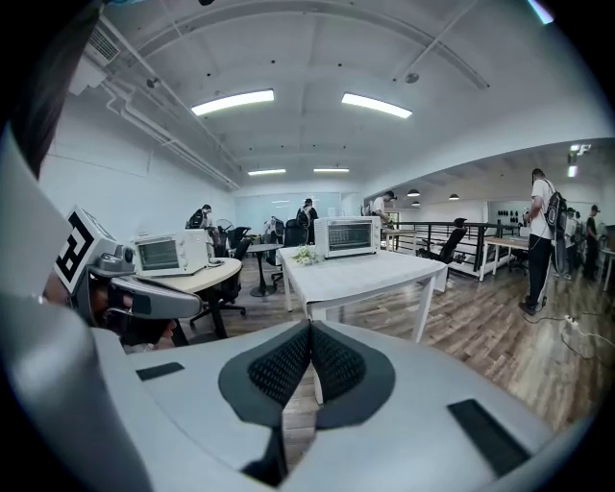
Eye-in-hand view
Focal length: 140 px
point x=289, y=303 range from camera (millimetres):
1800
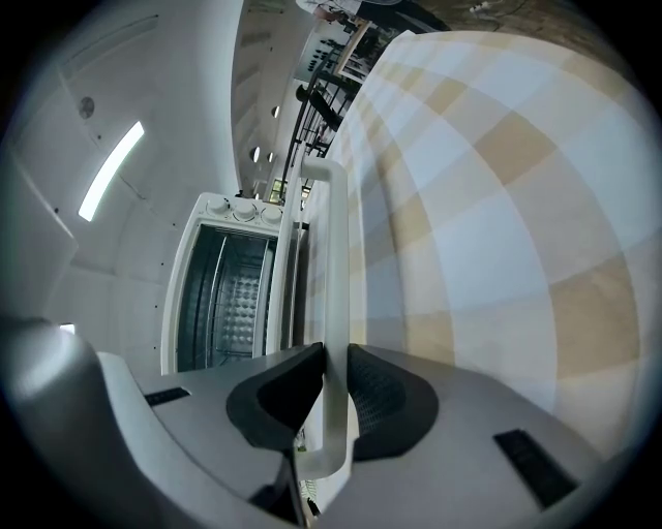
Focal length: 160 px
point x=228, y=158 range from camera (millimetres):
2790
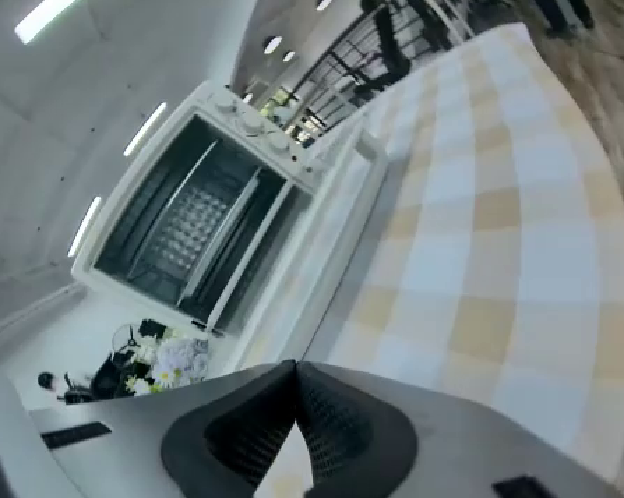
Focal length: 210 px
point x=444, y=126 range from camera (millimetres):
195
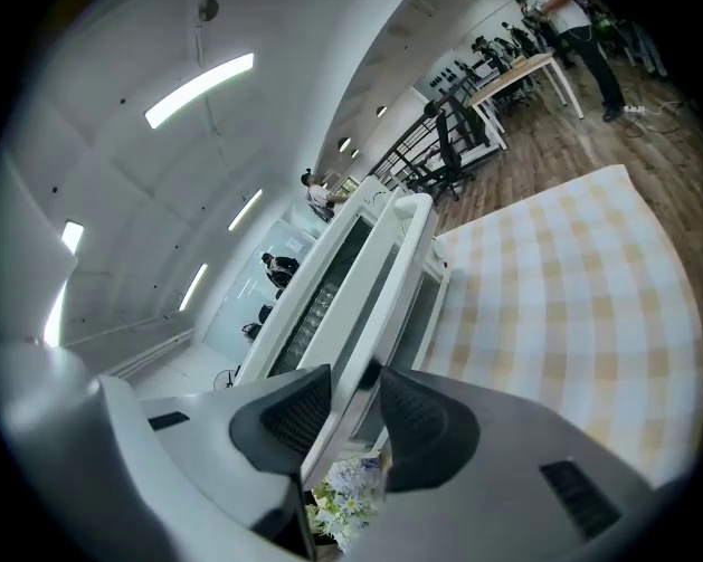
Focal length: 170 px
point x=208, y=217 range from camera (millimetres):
3509
